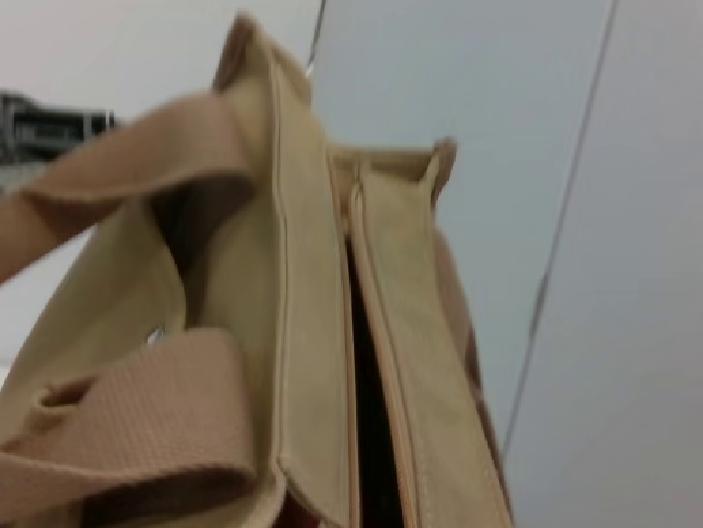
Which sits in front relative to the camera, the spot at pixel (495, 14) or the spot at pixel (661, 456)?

The spot at pixel (661, 456)

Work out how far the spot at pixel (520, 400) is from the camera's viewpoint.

Approx. 25.1 inches

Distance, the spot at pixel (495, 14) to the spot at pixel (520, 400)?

Approx. 12.9 inches

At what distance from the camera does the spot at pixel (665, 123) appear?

Approx. 22.3 inches

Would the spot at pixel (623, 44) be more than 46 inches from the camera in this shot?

No

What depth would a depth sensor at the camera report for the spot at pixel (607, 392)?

Approx. 22.7 inches

